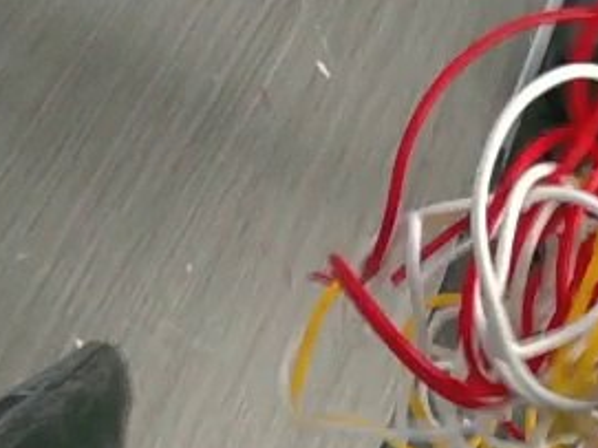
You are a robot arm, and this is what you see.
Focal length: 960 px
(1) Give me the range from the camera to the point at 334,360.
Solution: 15.0 in
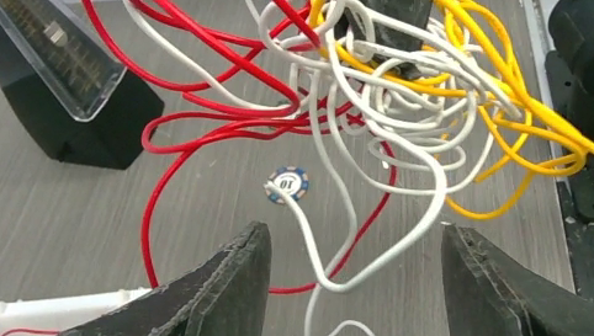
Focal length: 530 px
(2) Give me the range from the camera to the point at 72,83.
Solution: 20.0 in
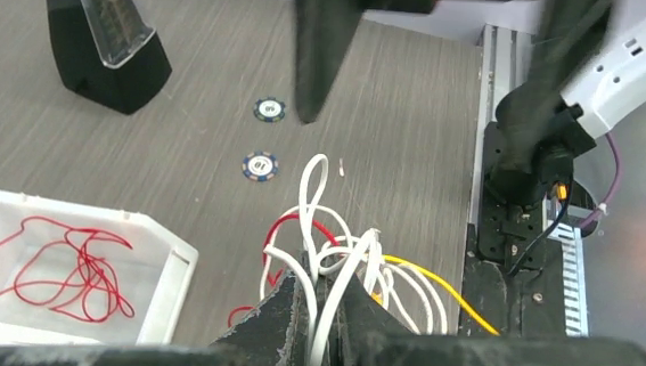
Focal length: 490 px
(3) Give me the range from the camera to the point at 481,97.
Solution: 26.1 in
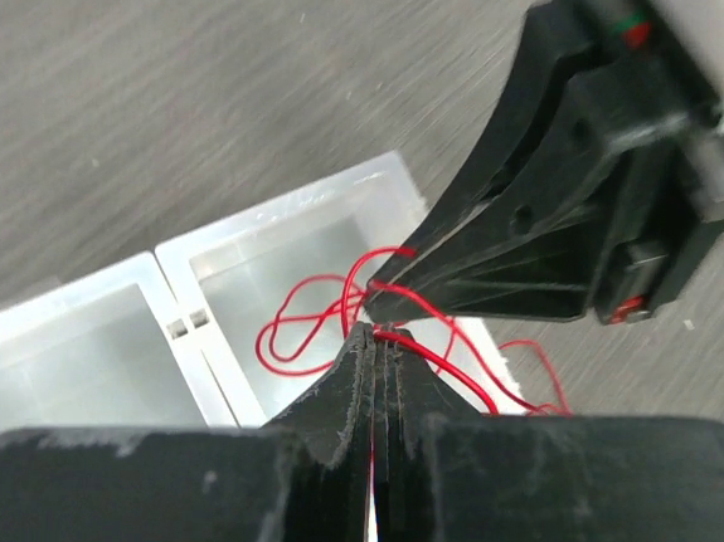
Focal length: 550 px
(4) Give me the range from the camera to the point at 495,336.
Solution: 13.6 in
